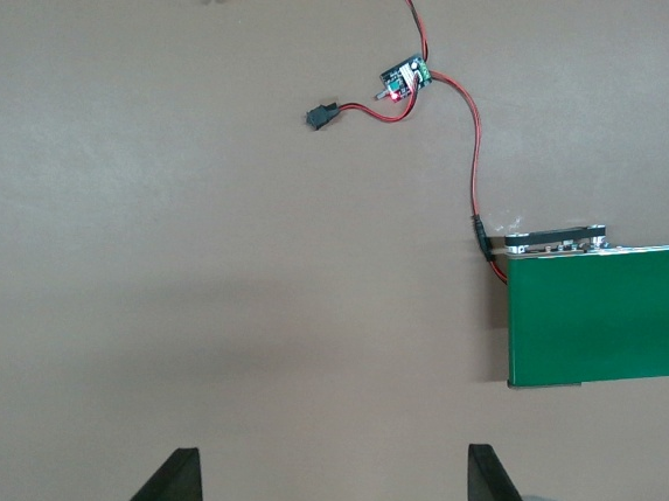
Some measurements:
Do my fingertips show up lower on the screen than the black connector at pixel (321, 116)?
Yes.
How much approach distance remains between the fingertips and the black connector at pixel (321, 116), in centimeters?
Roughly 37.6 centimeters.
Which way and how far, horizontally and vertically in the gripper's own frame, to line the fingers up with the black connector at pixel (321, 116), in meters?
The gripper should go 0.041 meters left and 0.225 meters up.
